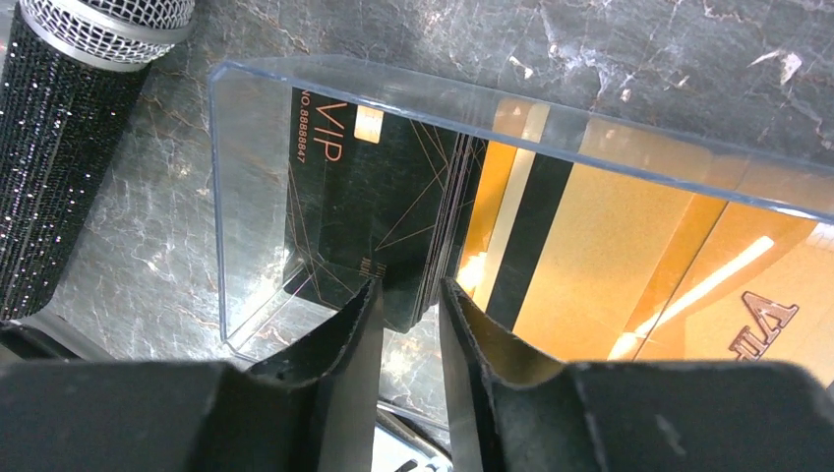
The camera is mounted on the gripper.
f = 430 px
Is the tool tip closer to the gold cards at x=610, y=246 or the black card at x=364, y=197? the black card
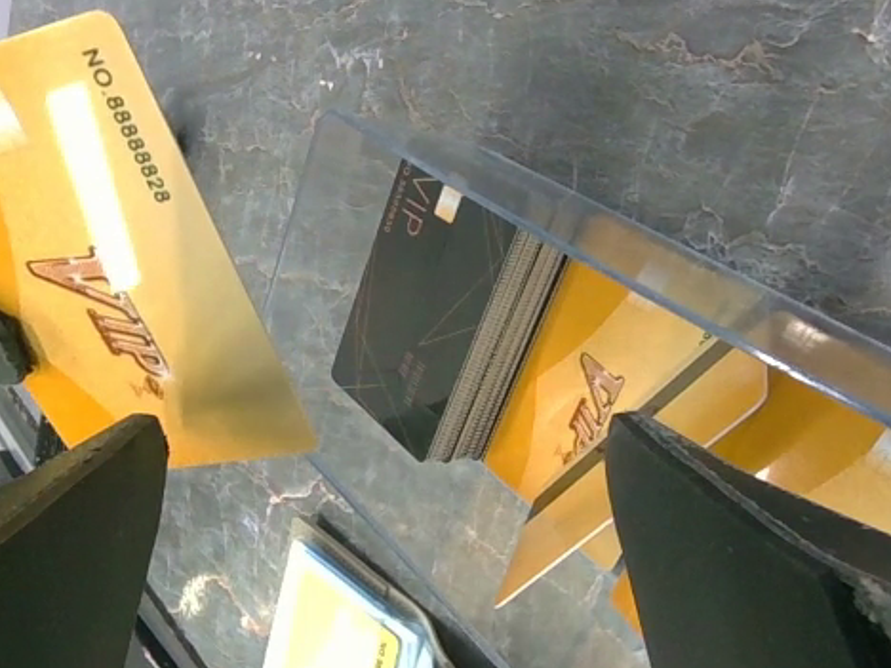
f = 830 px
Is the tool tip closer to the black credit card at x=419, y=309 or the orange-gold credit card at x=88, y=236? the orange-gold credit card
